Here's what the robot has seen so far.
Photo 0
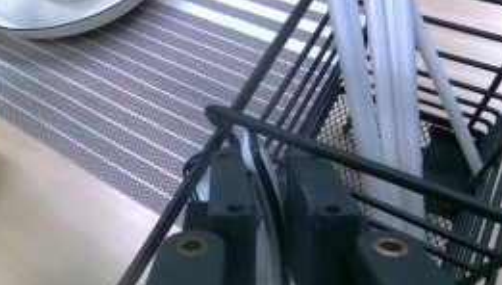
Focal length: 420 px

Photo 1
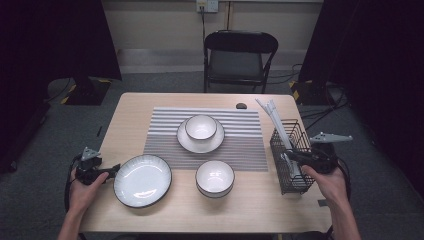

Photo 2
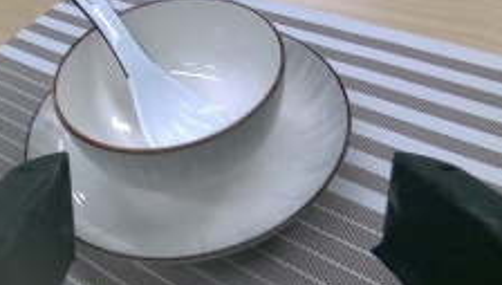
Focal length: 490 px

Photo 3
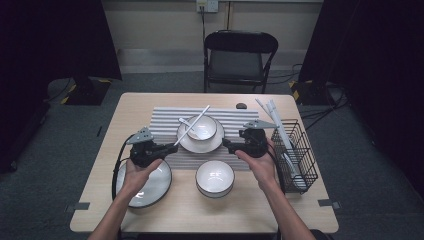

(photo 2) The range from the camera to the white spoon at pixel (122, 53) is 256 millimeters.
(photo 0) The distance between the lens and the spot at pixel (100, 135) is 279 millimeters.
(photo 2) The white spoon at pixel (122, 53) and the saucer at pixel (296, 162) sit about 112 millimeters from each other.
